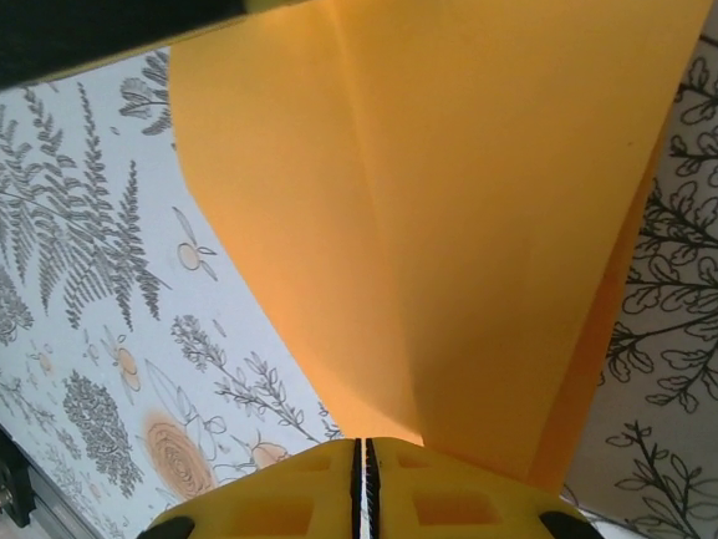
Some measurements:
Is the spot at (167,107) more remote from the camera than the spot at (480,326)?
yes
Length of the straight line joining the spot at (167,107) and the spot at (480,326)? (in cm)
~9.1 cm
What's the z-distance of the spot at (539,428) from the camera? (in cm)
~8.6 cm
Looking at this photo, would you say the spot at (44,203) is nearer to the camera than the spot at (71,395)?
yes
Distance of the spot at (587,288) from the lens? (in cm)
~7.5 cm
